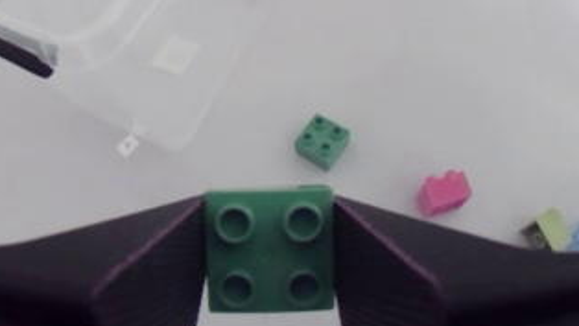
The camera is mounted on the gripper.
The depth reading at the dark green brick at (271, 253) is 10.0 cm.
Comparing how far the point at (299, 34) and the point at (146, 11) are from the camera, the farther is the point at (299, 34).
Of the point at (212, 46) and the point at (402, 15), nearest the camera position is the point at (212, 46).
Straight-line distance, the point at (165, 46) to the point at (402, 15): 24.4 cm.
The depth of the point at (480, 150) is 32.2 cm.
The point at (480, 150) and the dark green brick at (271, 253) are 27.6 cm apart.
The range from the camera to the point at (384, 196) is 31.6 cm.
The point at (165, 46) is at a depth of 25.3 cm.
